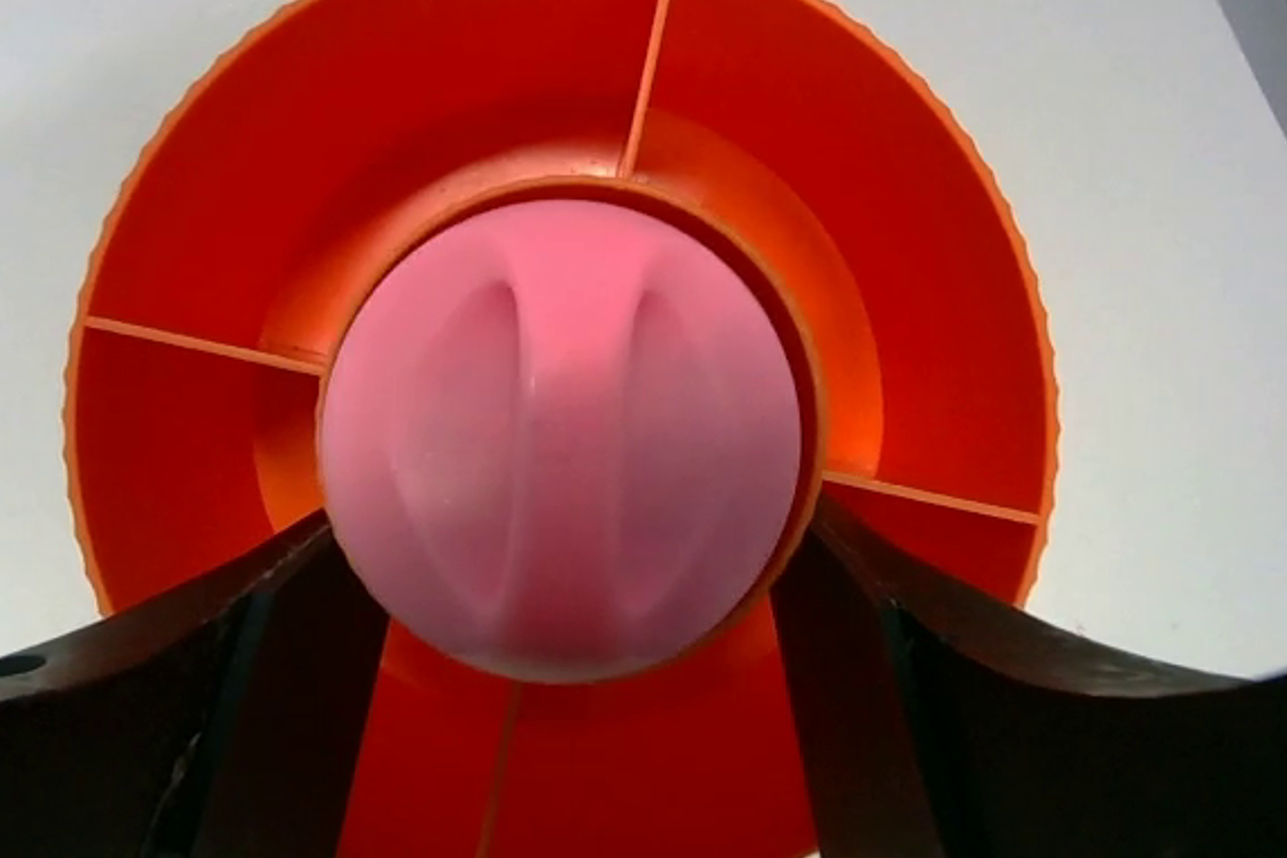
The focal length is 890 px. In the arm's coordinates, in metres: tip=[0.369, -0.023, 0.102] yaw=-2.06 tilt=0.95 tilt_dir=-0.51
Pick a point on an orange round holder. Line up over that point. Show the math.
Orange round holder: pixel (180, 243)
Where the gripper would land: (579, 498)
Offset right in the image ≈ -0.064 m
Offset up in the image ≈ 0.042 m
Image right, in the arm's axes = (cos(yaw), sin(yaw)) = (cos(-2.06), sin(-2.06)) = (-0.470, -0.883)
Image up, in the arm's axes = (-sin(yaw), cos(yaw)) = (0.883, -0.470)
Move = offset right * image right + offset up * image up = -0.064 * (-0.470, -0.883) + 0.042 * (0.883, -0.470) = (0.067, 0.037) m
New position = tip + move = (0.369, -0.023) + (0.067, 0.037) = (0.436, 0.014) m
Length of the move = sqrt(0.067^2 + 0.037^2) = 0.077 m
Already lined up (within 0.02 m)? 0.077 >= 0.02, so no
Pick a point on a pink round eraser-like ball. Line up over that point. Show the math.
Pink round eraser-like ball: pixel (562, 434)
Where the gripper would land: (579, 498)
Offset right in the image ≈ -0.002 m
Offset up in the image ≈ 0.009 m
Image right, in the arm's axes = (cos(yaw), sin(yaw)) = (cos(-2.06), sin(-2.06)) = (-0.470, -0.883)
Image up, in the arm's axes = (-sin(yaw), cos(yaw)) = (0.883, -0.470)
Move = offset right * image right + offset up * image up = -0.002 * (-0.470, -0.883) + 0.009 * (0.883, -0.470) = (0.009, -0.002) m
New position = tip + move = (0.369, -0.023) + (0.009, -0.002) = (0.378, -0.025) m
Length of the move = sqrt(0.009^2 + (-0.002)^2) = 0.009 m
Already lined up (within 0.02 m)? 0.009 < 0.02, so yes
